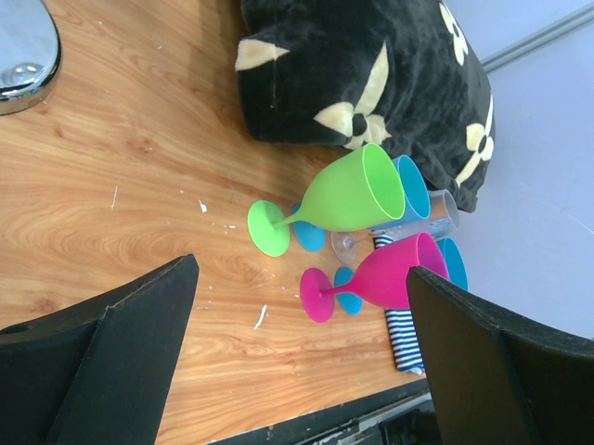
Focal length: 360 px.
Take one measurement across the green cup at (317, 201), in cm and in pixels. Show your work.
Real span ≈ 18.3 cm
Opposite edges: (248, 223), (398, 176)
Span in the image = sqrt((398 - 248)^2 + (223 - 176)^2) = 157 px
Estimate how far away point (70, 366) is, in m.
0.070
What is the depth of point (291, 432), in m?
0.401
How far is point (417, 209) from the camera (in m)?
0.456
